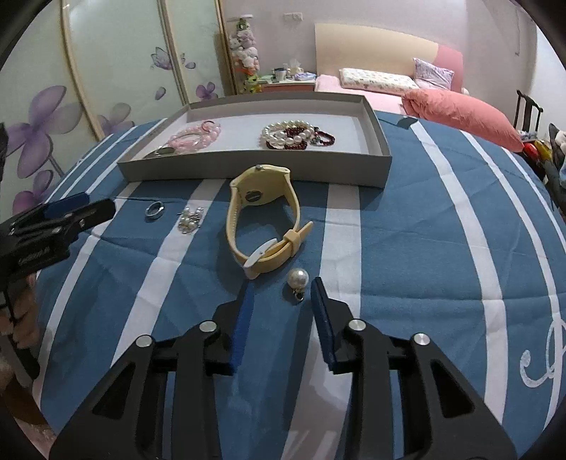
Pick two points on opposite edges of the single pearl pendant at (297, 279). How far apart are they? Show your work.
Actual span: about 1.6 cm
Edge pixels: (293, 293), (301, 268)
Span in pixels = sqrt((301 - 293)^2 + (293 - 268)^2) = 26 px
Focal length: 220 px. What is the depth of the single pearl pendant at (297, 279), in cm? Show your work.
Depth = focal length * actual span / span in pixels = 220 * 1.6 / 26 = 13.5 cm
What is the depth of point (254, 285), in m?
0.137
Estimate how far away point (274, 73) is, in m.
1.658
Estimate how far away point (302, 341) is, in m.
0.111
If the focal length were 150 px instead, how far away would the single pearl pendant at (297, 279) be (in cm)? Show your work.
Depth = focal length * actual span / span in pixels = 150 * 1.6 / 26 = 9.2 cm
